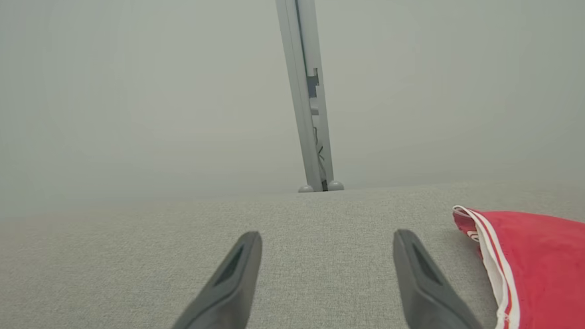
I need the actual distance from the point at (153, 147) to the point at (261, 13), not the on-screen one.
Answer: Approximately 39.8 cm
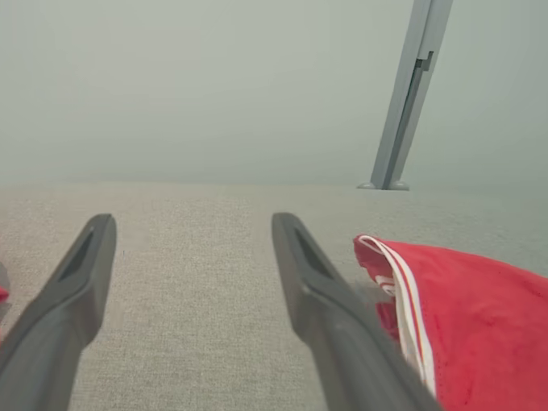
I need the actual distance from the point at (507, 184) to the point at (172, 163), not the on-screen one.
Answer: Approximately 70.1 cm
